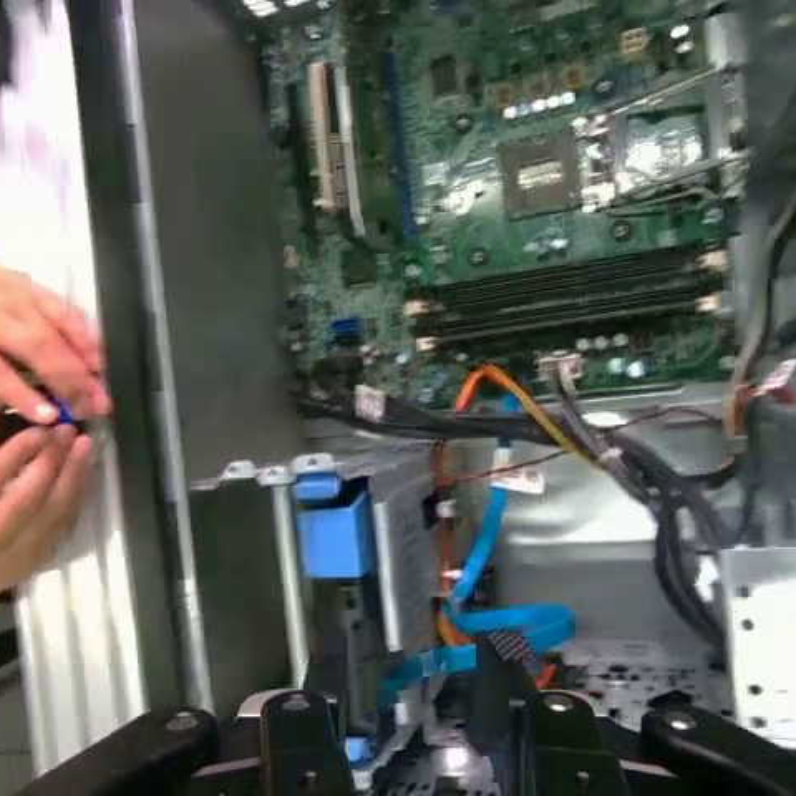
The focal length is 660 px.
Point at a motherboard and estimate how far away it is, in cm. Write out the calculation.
Position in the image: (511, 173)
Opposite edges: (283, 211), (741, 179)
Apparent size = sqrt((741 - 283)**2 + (211 - 179)**2) = 459 px
Physical size ~ 24.5 cm
Depth = focal length * physical size / apparent size = 660 * 24.5 / 459 = 35.2 cm
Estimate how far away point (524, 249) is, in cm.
35.5
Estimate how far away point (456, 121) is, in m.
0.364
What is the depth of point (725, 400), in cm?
33.0
